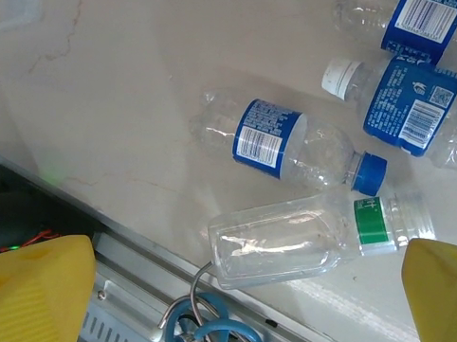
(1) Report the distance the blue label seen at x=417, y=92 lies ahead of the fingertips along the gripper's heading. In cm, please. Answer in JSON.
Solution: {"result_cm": 15.3}
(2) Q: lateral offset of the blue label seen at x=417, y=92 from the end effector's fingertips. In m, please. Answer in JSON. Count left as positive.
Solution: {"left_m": -0.108}
